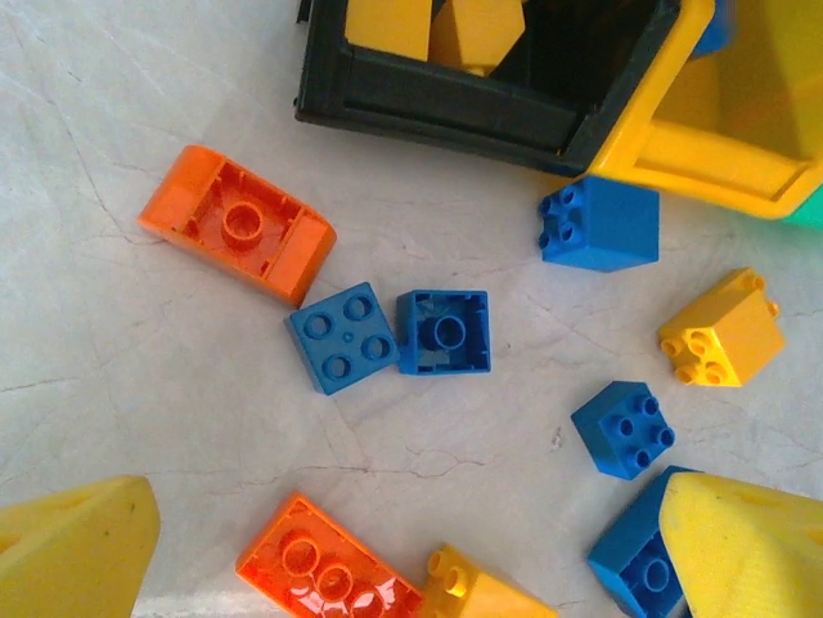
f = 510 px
Input: With the photo rotated by one half turn, is the yellow lego near [458, 591] to the left or right of the orange lego near [219, 211]?
Output: Left
Input: If this image is rotated 90 degrees clockwise, would the blue lego near [601, 224] end up above or below the gripper?
Output: Below
Input: Suppose I rotate this shot 90° clockwise to make it portrait. Will the blue lego near [601, 224] sit higher or lower in the frame than the yellow lego near [458, 591]?
Output: Lower
Input: If I nudge the orange lego near [219, 211] horizontally to increase its separation from the gripper, does it move right or left?
Output: Left
